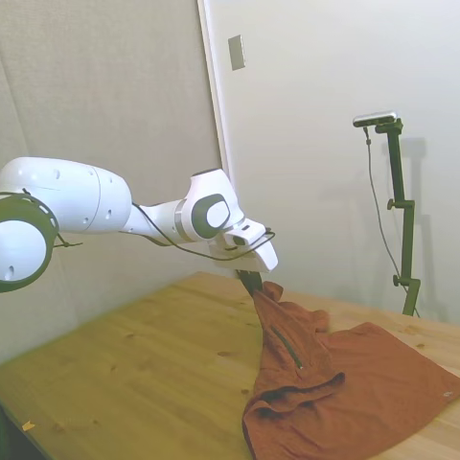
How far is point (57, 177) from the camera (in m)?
0.516
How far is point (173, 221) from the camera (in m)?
0.778
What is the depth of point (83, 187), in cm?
54.1
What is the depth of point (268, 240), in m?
0.852
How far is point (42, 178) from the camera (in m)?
0.502
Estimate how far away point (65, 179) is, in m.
0.523
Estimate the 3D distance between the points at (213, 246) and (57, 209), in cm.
47.0
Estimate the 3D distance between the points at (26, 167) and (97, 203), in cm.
10.0
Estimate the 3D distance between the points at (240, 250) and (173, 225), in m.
0.179
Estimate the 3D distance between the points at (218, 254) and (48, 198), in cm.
49.8
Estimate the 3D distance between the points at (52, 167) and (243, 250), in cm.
45.8
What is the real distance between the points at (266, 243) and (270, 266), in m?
0.052
